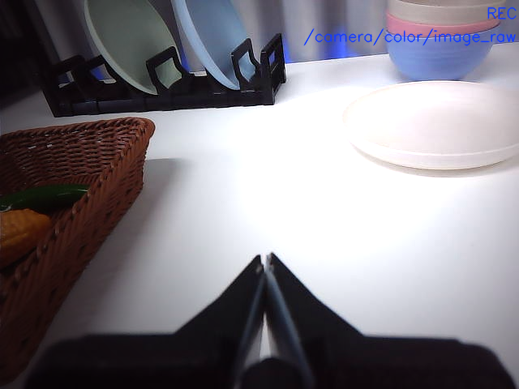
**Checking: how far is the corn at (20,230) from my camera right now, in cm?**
Approximately 28.1 centimetres.

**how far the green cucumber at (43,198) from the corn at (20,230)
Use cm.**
Approximately 6.5 centimetres.

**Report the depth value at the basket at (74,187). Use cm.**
Approximately 35.4 centimetres.

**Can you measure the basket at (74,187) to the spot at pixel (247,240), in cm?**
Approximately 18.1 centimetres.

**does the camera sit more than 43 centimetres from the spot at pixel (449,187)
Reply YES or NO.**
NO.

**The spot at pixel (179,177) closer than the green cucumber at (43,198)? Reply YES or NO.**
NO.

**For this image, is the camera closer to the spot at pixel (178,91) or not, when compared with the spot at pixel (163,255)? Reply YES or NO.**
NO.

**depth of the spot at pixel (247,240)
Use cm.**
Approximately 30.8 centimetres.

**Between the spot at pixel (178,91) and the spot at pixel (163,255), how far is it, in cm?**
Approximately 38.6 centimetres.

